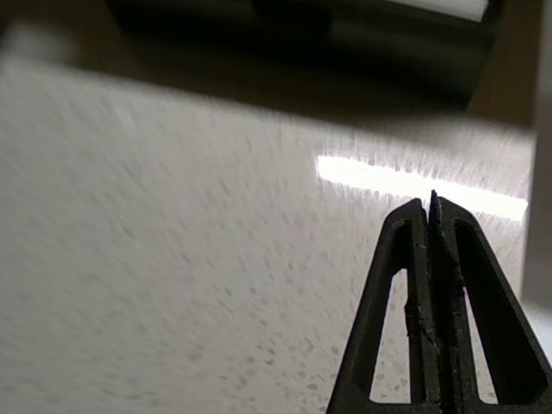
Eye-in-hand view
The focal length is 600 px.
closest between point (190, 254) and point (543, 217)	point (190, 254)
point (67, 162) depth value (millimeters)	342
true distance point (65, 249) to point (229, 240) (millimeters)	81
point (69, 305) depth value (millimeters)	307
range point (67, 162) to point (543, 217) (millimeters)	340
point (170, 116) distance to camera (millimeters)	354
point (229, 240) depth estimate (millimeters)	318
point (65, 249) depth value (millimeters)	320
